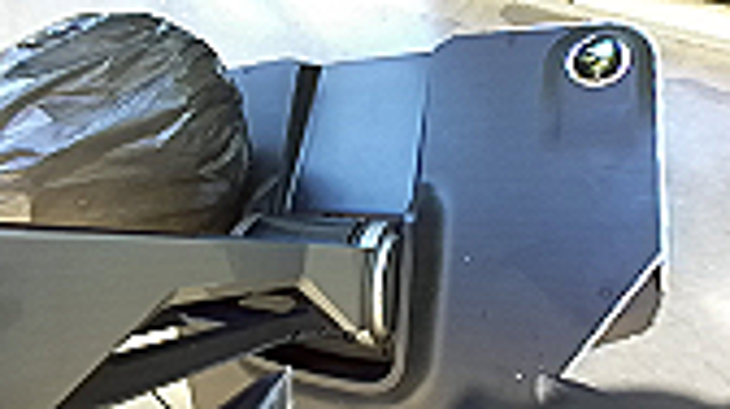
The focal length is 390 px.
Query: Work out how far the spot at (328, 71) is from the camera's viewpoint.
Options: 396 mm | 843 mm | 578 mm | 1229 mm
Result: 578 mm
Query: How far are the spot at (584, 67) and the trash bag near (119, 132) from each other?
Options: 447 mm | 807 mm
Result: 447 mm
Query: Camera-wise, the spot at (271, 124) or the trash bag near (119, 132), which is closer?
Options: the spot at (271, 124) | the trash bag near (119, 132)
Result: the trash bag near (119, 132)
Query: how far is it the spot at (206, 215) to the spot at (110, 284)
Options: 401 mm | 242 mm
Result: 242 mm
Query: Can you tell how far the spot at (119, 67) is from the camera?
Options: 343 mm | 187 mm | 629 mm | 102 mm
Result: 343 mm
